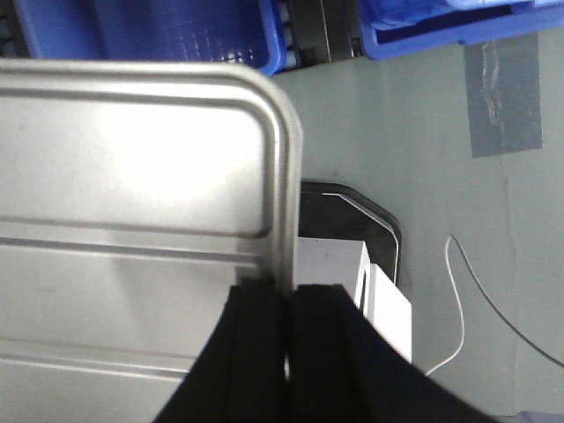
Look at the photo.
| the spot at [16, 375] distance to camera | 15.6cm |
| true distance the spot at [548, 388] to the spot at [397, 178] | 81.2cm |
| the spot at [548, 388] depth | 122.4cm |
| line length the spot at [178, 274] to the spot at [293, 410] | 5.7cm |
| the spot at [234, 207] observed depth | 11.3cm |
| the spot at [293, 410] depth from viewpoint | 7.5cm |
